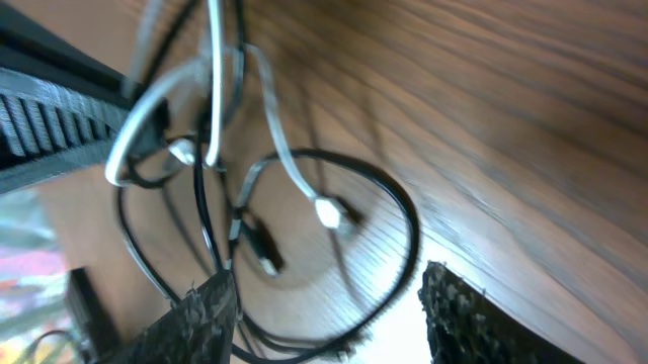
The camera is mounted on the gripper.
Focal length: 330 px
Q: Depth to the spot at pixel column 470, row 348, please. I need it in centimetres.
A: 6.8 centimetres
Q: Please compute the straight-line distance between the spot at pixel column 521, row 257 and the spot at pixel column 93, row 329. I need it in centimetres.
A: 51.8 centimetres
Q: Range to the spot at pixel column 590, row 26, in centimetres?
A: 11.9 centimetres
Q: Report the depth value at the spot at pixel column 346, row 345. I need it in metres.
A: 0.197 metres
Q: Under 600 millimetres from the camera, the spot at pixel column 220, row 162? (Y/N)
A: Y
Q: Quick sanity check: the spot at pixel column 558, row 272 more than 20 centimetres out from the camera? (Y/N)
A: N
